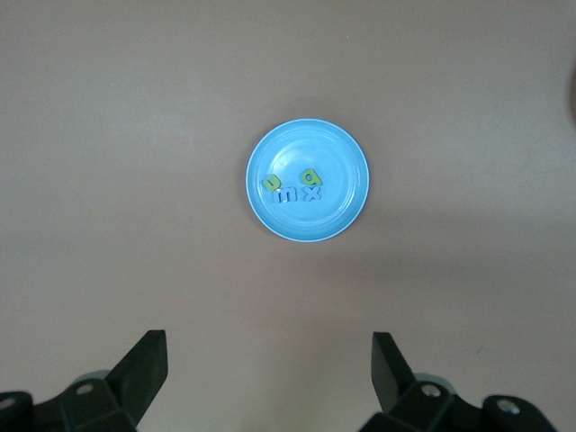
- alignment offset from the gripper's centerline to the blue plate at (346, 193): 103mm right; 70mm up
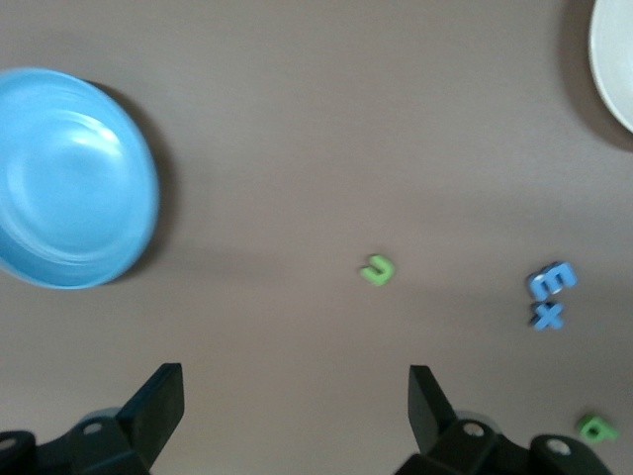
- alignment offset from the gripper's centerline to the blue plate at (68, 179): 229mm left; 104mm up
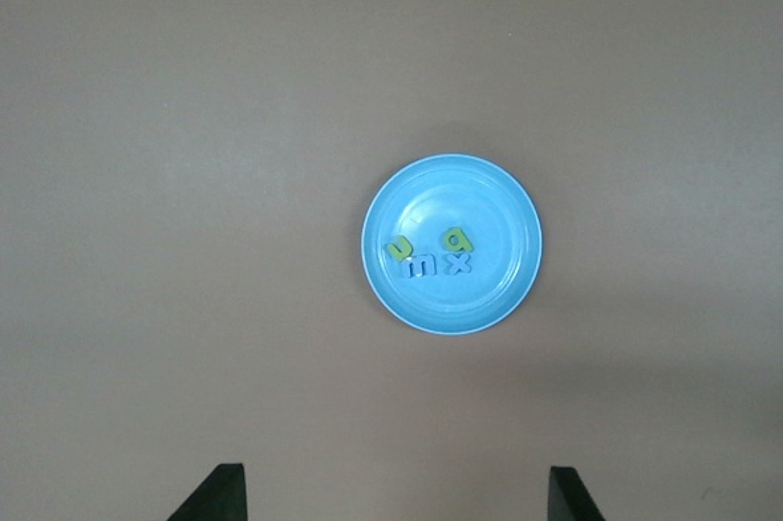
- alignment offset from the gripper's centerline to the blue plate at (451, 261): 36mm right; 70mm up
